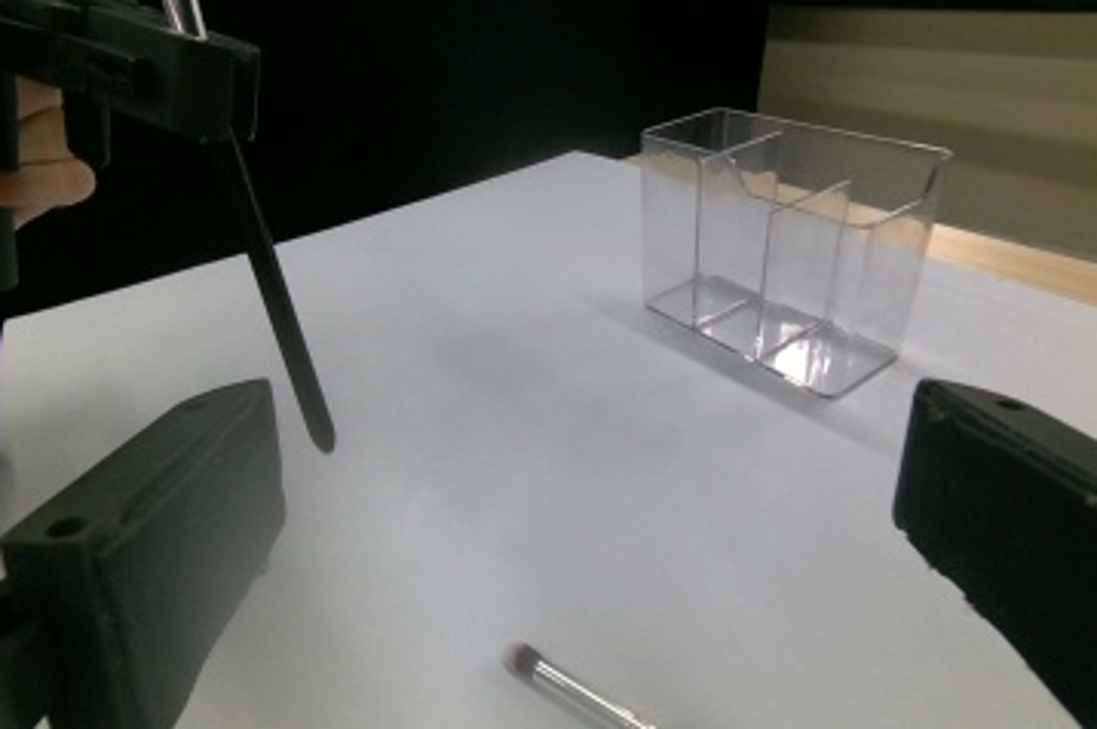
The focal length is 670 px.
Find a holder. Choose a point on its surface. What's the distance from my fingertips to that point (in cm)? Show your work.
Where the fingertips would meet: pixel (581, 399), depth ≈ 11.2 cm
Holder: pixel (730, 225), depth ≈ 30.5 cm
Ahead = object depth - fingertip depth = 30.5 - 11.2 = 19.3 cm
Right of the fingertips ≈ 8.4 cm
Down from the fingertips ≈ -6.9 cm
Straight-line distance = sqrt(ahead^2 + right^2 + down^2) = sqrt(19.3^2 + 8.4^2 + (-6.9)^2) = 22.2 cm
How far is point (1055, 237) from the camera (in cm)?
124.4
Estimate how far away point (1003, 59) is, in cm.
119.2
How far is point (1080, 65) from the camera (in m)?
1.116
